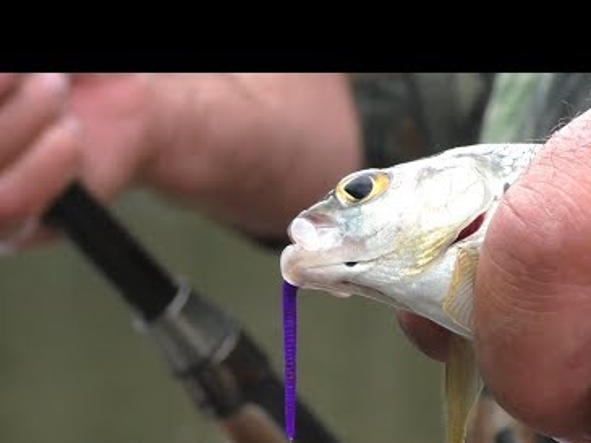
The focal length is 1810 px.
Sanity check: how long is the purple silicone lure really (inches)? Roughly 1.1 inches.
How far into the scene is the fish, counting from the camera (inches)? Roughly 13.1 inches.
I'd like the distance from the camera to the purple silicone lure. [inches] Roughly 13.1 inches.
